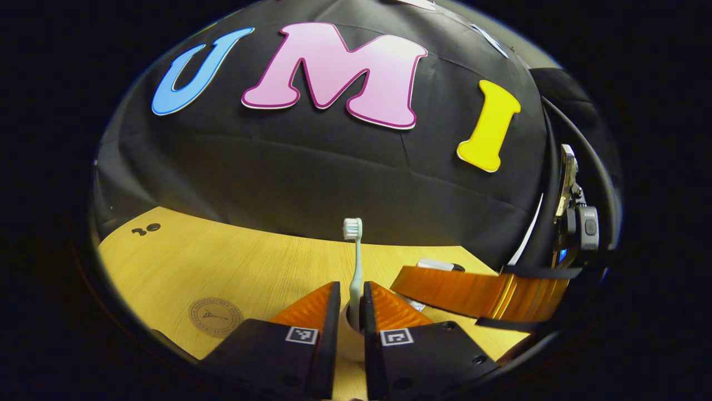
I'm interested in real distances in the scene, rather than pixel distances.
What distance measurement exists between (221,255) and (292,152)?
28.5cm

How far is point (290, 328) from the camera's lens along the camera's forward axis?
0.065m

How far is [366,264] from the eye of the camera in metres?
0.378

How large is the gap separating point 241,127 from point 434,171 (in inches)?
17.67

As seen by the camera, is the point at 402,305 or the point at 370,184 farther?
the point at 370,184

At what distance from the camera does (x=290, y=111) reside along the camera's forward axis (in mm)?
286

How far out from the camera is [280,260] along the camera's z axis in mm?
326

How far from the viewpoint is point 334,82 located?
0.272 meters

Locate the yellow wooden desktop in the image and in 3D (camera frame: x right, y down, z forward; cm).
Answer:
(233,267), at (-22.3, 13.3, 26.0)

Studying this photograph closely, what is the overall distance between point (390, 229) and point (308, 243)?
0.217 m

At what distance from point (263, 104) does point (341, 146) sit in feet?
0.629

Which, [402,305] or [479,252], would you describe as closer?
[402,305]

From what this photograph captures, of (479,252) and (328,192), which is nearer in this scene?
(328,192)

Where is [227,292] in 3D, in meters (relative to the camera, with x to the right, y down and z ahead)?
(-0.199, 0.157, 0.198)

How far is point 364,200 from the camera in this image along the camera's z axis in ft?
1.337

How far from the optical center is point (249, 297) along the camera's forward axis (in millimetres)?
208

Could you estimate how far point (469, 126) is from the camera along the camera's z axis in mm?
355

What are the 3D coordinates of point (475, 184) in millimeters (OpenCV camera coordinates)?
(358, -70, 429)
